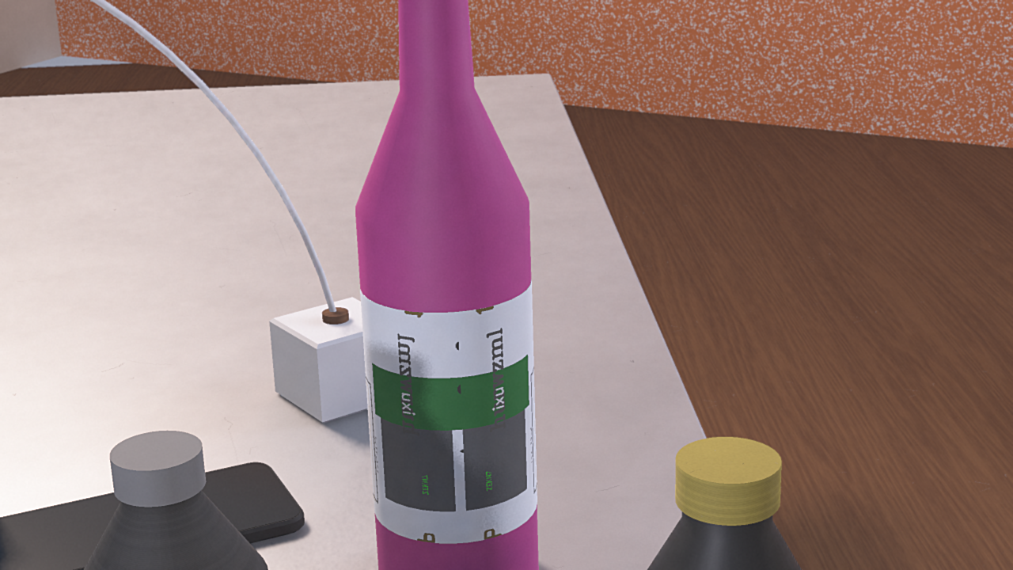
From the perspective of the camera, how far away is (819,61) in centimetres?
379.4

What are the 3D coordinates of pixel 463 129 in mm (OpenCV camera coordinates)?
(-18, -65, 669)

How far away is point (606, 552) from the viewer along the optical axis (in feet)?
2.566

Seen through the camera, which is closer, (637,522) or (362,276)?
(362,276)

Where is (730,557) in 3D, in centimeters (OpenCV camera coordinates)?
(6.3, 7.7, 45.2)

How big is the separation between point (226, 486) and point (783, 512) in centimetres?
133.2

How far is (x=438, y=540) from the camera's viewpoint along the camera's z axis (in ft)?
2.342

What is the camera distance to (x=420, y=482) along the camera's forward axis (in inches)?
27.79

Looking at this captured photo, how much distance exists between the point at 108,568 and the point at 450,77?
0.252 m

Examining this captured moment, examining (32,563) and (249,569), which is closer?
(249,569)

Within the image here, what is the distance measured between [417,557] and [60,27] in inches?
176.08

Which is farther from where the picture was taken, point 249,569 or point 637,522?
point 637,522

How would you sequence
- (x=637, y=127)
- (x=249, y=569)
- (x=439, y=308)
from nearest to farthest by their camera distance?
(x=249, y=569), (x=439, y=308), (x=637, y=127)

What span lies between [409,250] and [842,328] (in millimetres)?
2069

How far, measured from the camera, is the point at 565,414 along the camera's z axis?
934 millimetres

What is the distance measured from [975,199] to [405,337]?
2.800 m

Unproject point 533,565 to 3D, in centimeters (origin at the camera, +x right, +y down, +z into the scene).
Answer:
(1.2, 13.0, 74.5)

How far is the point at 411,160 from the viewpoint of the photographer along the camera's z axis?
66.7 centimetres

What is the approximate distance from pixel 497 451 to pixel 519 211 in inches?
4.22

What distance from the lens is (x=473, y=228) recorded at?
666 millimetres

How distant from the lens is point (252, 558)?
1.779 ft

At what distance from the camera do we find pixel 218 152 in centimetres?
150.5

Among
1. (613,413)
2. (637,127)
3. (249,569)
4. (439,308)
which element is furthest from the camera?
(637,127)
